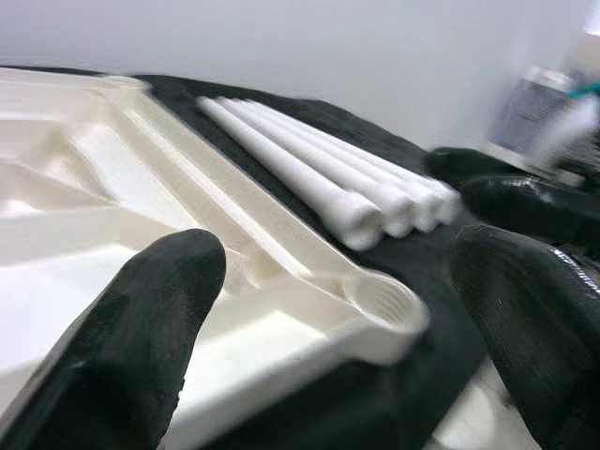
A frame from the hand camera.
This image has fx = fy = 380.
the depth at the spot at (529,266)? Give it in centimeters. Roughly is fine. 7
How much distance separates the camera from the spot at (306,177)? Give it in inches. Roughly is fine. 16
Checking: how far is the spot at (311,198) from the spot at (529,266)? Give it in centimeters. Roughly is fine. 32
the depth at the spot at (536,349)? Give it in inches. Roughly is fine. 3
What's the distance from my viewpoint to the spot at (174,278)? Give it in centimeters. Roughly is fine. 7
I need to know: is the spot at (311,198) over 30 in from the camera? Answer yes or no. no
